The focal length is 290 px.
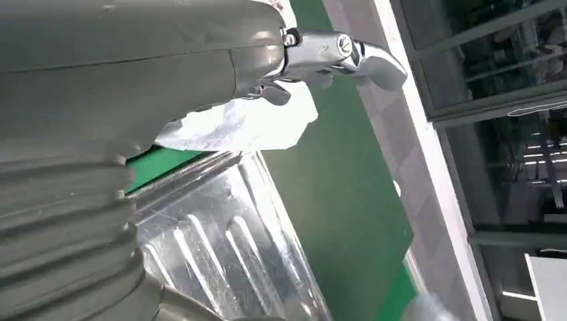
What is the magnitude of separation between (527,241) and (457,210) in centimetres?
45.1

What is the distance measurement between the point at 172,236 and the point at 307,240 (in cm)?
22.8

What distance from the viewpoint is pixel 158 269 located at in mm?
225

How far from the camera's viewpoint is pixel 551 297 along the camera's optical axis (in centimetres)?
177.3

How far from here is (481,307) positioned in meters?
2.214

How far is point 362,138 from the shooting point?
1.885ft

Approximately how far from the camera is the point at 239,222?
0.287m

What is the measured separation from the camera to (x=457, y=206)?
221.4 cm

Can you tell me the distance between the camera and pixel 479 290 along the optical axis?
2.214 m

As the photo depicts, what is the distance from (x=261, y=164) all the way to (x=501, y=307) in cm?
282.4

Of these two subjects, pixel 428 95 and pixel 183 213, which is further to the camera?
pixel 428 95

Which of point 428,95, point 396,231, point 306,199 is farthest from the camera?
point 428,95

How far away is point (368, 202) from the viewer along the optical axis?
0.558 m

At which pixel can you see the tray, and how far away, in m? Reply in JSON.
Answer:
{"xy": [220, 254], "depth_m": 0.266}

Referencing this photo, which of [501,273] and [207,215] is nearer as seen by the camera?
[207,215]

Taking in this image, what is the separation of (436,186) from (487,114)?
25.17 inches

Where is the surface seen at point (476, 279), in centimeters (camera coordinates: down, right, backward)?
(93.0, 147.4, -222.0)

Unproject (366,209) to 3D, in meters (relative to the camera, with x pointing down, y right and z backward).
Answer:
(0.093, 0.149, -0.548)
